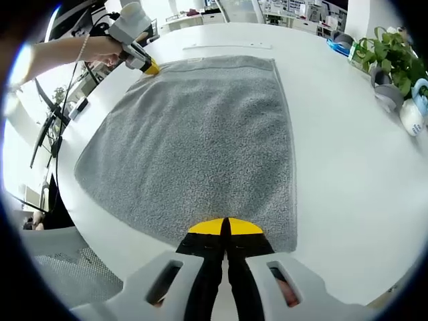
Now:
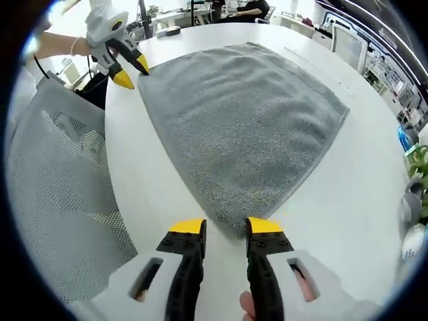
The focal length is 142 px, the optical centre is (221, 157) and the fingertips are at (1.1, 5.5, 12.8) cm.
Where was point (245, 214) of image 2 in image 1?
[273, 234]
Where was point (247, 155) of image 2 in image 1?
[229, 186]
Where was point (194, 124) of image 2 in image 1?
[159, 197]
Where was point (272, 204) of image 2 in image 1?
[288, 203]
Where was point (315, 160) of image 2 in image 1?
[289, 132]
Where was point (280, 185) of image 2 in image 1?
[280, 183]
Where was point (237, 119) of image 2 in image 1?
[190, 158]
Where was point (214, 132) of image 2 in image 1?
[182, 190]
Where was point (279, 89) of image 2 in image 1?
[203, 92]
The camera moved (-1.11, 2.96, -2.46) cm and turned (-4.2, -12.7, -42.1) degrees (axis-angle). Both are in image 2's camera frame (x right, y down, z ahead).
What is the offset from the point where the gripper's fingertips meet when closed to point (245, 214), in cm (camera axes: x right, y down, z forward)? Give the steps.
Match in image 1: (273, 234)
Lens distortion: too large to triangulate
Depth ≈ 13.0 cm
Right of the camera ≈ 2.4 cm
Down from the camera ≈ 5.7 cm
Offset = (right, down, depth) − fingertips = (2.4, 5.7, 13.0) − (1.1, 5.5, 12.8) = (1.3, 0.2, 0.2) cm
Between the fingers? yes
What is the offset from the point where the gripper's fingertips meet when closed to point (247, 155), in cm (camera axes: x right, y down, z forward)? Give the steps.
Match in image 1: (229, 186)
Lens distortion: small
Corrected for the turn = (229, 186) rotated by (4.2, 12.7, 42.1) degrees = (240, 186)
Parallax in y = 186 − 155 = 31 px
Pixels from centre = 186 − 157 = 29 px
Depth = (focal length × move down − pixels from centre × move ahead) ÷ parallax = (142 × 2.96 − 29 × (-2.46)) ÷ 31 = (420.32 − (-71.34)) ÷ 31 = 491.66 ÷ 31 = 15.9 cm
Right of the camera = (x − centre x) × depth ÷ focal length = (247 − 221) × 15.9 ÷ 142 = 2.9 cm
Down from the camera = (y − centre y) × depth ÷ focal length = (155 − 157) × 15.9 ÷ 142 = -0.2 cm
Offset = (right, down, depth) − fingertips = (2.9, -0.2, 15.9) − (1.1, 5.5, 12.8) = (1.8, -5.7, 3.1) cm
Between the fingers? no
